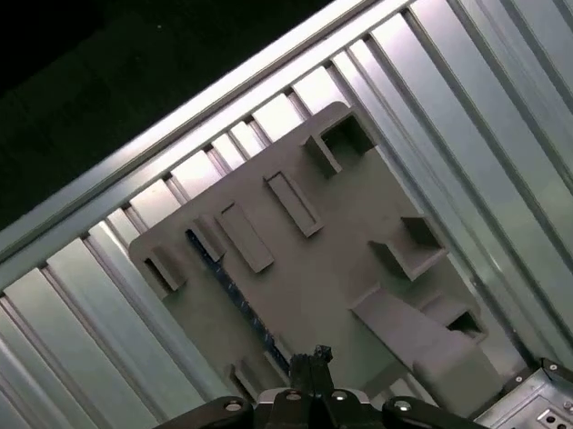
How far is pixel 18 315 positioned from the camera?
277 mm

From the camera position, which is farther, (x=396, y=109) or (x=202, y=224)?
(x=396, y=109)

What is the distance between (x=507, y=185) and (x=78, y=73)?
1146 mm

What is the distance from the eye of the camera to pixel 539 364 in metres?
0.308

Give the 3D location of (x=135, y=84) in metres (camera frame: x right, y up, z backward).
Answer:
(-0.444, 0.380, -1.053)

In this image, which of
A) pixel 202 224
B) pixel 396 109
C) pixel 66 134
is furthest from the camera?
pixel 66 134

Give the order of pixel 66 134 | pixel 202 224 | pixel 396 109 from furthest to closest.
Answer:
pixel 66 134
pixel 396 109
pixel 202 224

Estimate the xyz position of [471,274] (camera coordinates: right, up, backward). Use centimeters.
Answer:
(15.8, -5.1, -30.6)

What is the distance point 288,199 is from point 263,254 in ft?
0.151

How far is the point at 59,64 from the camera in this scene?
103.4 centimetres

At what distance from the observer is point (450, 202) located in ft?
0.995

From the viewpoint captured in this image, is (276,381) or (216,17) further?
(216,17)

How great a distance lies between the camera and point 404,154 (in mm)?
299

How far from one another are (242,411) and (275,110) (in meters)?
0.234

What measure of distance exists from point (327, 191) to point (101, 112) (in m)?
0.991

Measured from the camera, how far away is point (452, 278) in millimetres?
298

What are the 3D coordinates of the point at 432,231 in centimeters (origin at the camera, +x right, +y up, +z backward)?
(10.4, -1.2, -25.7)

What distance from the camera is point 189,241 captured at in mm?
257

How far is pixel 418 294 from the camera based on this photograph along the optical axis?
296 millimetres

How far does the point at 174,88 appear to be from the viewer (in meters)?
1.064

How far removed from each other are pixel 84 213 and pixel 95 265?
0.042 meters

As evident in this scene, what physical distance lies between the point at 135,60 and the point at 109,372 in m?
1.009

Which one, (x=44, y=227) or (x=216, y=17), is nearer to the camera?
(x=44, y=227)
